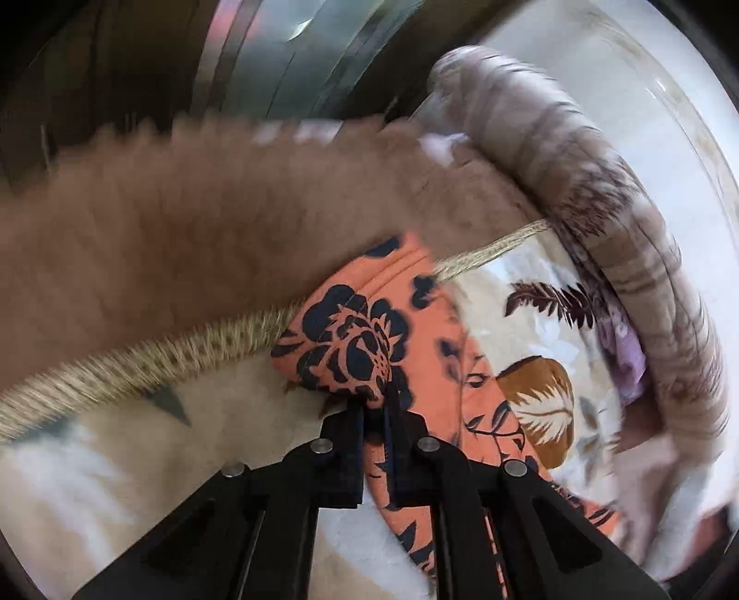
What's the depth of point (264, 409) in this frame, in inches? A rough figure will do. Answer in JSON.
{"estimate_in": 4}
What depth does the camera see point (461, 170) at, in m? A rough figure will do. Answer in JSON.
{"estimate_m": 0.24}
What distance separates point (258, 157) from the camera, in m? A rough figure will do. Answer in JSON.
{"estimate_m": 0.14}
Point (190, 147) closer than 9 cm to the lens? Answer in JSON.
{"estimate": false}
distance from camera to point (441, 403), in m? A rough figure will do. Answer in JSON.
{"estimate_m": 0.14}
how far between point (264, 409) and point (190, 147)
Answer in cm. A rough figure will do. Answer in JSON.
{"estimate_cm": 14}
